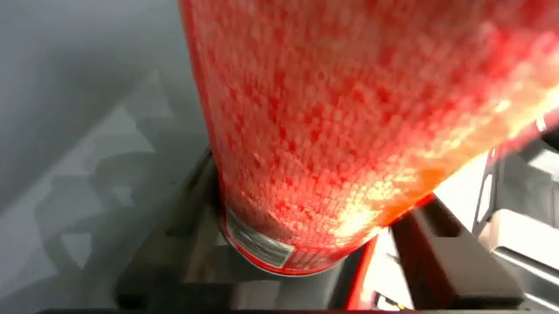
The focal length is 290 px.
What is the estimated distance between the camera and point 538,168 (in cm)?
37.2

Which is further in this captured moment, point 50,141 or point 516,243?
point 516,243

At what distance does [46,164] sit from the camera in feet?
0.445

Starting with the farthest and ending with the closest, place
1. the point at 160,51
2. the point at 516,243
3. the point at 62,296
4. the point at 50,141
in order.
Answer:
1. the point at 516,243
2. the point at 160,51
3. the point at 50,141
4. the point at 62,296

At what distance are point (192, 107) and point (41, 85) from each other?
0.263 ft

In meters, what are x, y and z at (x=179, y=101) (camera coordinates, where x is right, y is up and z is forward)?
(-0.057, 0.034, 0.163)

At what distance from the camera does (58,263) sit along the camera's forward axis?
11.9 centimetres

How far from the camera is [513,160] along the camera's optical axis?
0.370 meters

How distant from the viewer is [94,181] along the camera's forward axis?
0.447 feet

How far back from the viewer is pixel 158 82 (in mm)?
166

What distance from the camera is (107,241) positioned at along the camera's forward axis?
5.00 inches

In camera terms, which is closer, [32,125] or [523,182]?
[32,125]

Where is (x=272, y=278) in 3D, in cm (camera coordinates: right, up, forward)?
(-0.3, -5.3, 12.8)

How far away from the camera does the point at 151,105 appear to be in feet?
0.520

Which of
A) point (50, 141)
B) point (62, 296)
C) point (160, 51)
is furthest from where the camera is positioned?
point (160, 51)

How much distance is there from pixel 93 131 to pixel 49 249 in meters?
0.059

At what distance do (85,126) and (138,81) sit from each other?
0.125 ft

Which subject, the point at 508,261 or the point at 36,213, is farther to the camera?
the point at 508,261

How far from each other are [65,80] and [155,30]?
6.1cm

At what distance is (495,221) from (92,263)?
1.249ft

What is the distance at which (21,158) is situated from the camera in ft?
0.442

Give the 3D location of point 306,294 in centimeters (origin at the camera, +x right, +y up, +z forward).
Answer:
(1.2, -6.0, 12.8)
